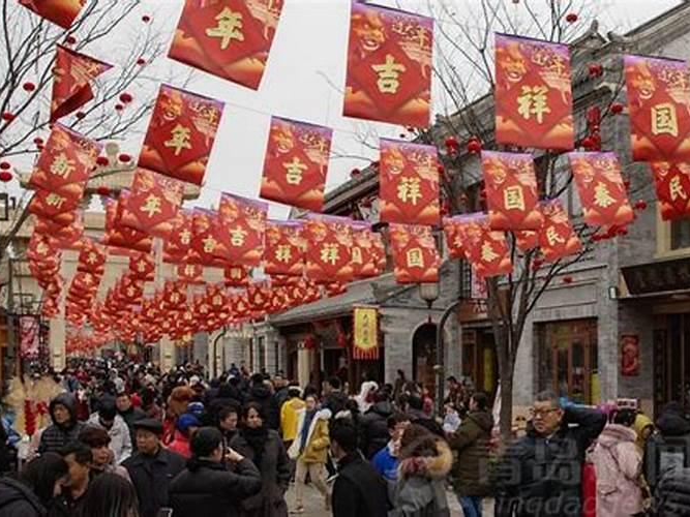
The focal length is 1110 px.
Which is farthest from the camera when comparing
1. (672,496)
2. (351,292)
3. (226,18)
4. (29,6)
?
(351,292)

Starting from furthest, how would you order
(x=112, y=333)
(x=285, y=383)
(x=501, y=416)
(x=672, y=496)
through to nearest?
1. (x=112, y=333)
2. (x=285, y=383)
3. (x=501, y=416)
4. (x=672, y=496)

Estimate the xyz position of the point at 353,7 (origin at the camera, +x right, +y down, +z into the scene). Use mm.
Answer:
(71, -2155, 9570)

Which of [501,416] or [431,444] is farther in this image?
[501,416]

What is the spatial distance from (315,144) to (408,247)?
600cm

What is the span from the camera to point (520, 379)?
1001 inches

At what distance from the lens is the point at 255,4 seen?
8.57m

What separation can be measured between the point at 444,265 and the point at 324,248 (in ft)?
35.1

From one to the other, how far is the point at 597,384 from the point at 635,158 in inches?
432

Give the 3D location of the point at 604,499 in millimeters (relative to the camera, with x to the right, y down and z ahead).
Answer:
(2075, 1931, 8879)

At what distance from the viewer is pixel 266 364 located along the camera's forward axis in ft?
158

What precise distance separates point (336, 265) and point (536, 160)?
3922 millimetres

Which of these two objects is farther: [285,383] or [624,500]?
[285,383]

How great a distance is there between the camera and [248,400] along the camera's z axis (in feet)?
41.1

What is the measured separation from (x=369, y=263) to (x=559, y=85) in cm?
931

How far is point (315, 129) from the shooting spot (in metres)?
12.8

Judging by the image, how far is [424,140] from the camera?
17.9 meters

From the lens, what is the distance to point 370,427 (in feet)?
33.7

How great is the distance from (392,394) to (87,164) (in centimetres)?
960

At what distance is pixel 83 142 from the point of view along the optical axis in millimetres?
13709

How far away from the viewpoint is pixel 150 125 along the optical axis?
11559 mm

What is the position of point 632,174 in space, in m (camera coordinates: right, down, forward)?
(5.37, -1.57, 20.74)

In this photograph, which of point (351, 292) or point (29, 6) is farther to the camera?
point (351, 292)
